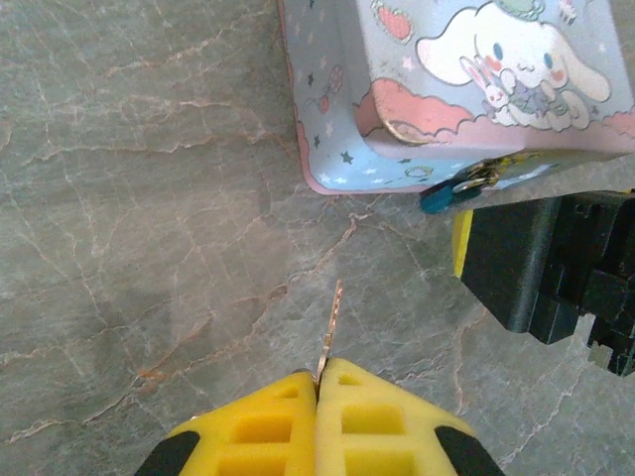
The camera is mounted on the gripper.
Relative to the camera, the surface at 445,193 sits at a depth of 0.211 metres.
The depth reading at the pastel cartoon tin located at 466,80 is 0.160 metres.
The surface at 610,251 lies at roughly 0.139 metres from the camera.
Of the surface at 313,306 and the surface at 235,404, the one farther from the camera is the surface at 313,306.
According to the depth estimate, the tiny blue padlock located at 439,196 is 0.217 metres from the camera.
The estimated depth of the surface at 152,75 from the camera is 0.183 metres.
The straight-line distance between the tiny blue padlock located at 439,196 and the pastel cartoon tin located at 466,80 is 0.071 metres.
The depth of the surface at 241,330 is 0.178 metres.
